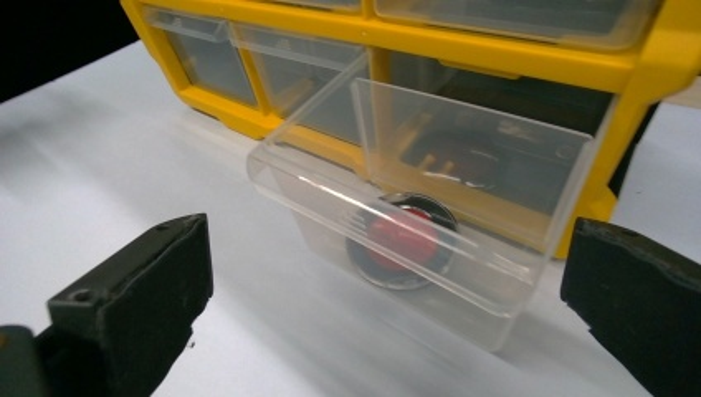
(1) If I'm looking through this camera, how far away is the surface at 683,346? Give it in m.
Solution: 0.063 m.
(2) If I'm looking through this camera, how far away is the surface at 495,243? Give it in m.
Solution: 0.216 m.
(3) If I'm looking through this camera, how far away is the surface at 515,184? Give it in m.
Solution: 0.175 m.
